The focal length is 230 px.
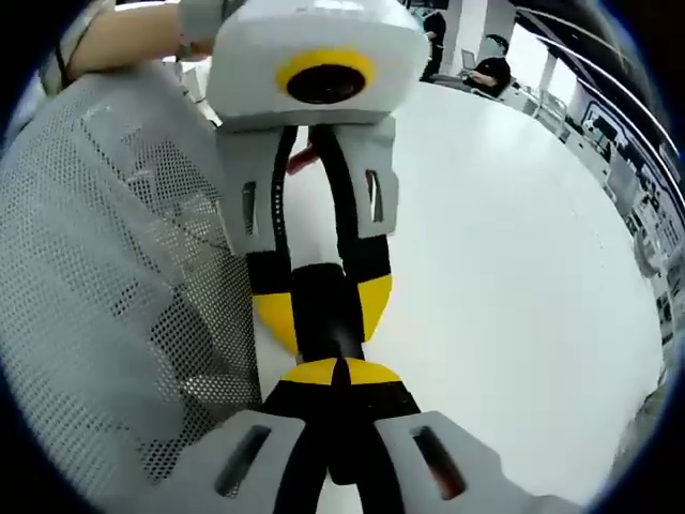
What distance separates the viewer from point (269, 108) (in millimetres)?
62

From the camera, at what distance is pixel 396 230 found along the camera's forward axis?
20.6cm

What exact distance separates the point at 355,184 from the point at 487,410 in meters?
0.188

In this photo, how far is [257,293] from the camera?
0.111m

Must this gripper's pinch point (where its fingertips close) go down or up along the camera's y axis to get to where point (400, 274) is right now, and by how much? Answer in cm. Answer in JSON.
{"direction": "up", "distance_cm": 4.1}

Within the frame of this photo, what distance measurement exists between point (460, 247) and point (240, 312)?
20.5cm

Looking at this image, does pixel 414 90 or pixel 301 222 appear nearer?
pixel 301 222

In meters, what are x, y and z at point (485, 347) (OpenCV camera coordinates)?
(0.119, 0.074, 0.146)

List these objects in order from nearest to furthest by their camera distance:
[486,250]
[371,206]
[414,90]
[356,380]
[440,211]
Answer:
[356,380] → [371,206] → [486,250] → [440,211] → [414,90]

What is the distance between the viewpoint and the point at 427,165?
0.267 meters

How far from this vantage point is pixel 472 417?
11.6 cm

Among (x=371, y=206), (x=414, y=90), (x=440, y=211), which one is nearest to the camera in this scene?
(x=371, y=206)

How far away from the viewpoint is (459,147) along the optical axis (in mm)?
307

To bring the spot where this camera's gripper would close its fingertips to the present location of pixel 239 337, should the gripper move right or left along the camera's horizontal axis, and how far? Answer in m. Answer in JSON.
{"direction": "left", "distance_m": 0.087}

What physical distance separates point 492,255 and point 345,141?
19.0cm

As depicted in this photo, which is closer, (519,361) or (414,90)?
(519,361)

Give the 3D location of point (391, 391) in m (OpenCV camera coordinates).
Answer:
(0.019, 0.050, 0.072)

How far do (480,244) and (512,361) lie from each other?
12.1 cm

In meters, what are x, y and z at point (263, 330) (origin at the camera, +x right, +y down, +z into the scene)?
(-0.055, 0.052, 0.149)

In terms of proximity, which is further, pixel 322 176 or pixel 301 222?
pixel 322 176

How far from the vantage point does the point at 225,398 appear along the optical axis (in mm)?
124

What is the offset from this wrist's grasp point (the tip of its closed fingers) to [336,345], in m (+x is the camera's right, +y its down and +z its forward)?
(-0.013, -0.002, 0.002)

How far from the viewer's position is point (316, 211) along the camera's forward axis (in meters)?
0.215

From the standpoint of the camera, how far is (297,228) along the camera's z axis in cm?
20.3

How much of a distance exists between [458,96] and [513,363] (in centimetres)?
75.7

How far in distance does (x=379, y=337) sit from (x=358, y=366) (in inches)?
2.53

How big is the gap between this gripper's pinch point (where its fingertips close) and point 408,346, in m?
0.045
